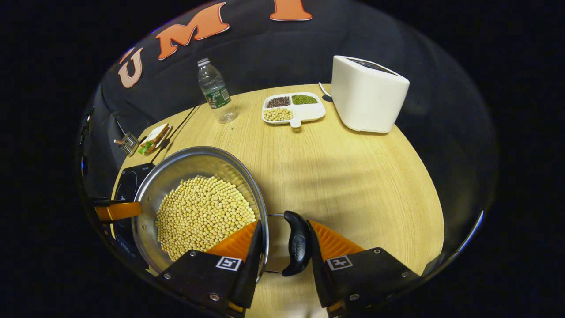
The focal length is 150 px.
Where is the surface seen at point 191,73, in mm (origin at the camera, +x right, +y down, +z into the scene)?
(-390, -427, 391)

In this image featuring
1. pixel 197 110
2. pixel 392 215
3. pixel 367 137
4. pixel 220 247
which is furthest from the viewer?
pixel 197 110

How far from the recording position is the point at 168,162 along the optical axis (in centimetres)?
19.5

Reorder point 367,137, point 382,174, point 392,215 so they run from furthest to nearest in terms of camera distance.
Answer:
point 367,137 → point 382,174 → point 392,215

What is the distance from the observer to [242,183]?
0.622 feet

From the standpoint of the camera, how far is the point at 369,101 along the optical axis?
197 millimetres

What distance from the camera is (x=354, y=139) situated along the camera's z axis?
0.864 ft

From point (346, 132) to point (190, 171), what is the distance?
32.3 cm

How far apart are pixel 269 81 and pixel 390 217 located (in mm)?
623

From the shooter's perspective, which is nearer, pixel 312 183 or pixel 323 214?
pixel 323 214

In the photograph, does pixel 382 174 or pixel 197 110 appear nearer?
pixel 382 174

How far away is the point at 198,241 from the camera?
158 millimetres

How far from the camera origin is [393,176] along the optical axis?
0.20 meters

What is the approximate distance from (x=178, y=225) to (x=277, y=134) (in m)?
0.29

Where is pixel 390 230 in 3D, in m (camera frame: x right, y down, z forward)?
(0.160, 0.115, 0.141)

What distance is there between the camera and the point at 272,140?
0.29m

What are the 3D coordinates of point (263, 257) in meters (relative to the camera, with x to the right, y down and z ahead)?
(-0.017, 0.091, 0.095)

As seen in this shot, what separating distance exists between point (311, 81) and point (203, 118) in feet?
1.50

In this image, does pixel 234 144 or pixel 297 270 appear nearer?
pixel 297 270

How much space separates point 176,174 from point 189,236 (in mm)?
131

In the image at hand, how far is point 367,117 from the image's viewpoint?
0.746 feet

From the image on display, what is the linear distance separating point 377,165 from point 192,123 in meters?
0.55

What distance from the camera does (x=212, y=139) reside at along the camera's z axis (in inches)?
12.99
